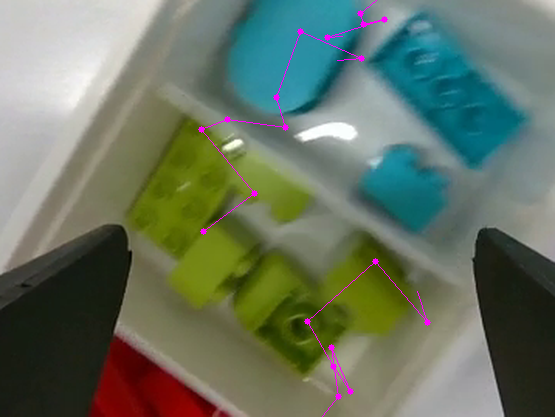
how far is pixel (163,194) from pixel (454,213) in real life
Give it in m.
0.128 m
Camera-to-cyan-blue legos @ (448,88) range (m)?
0.239 m
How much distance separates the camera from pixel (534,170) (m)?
0.204 m
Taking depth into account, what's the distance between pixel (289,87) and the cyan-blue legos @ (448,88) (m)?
0.064 m
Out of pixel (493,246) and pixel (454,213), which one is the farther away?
Pixel (454,213)
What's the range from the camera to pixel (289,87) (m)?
0.237 m
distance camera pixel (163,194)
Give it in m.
0.265 m
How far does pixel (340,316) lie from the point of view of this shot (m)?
0.257 m
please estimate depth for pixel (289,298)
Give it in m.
0.262 m
